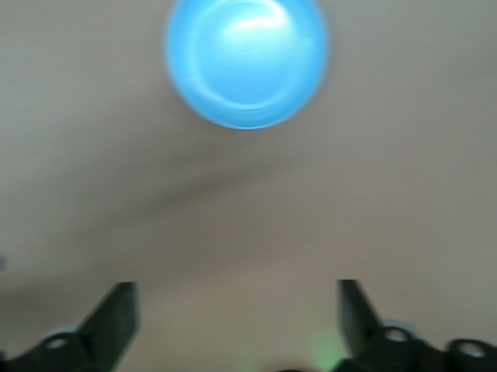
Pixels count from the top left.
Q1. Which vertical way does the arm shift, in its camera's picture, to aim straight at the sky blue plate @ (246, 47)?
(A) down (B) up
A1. B

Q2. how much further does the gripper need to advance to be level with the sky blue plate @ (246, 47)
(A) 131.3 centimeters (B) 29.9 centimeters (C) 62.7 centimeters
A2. B

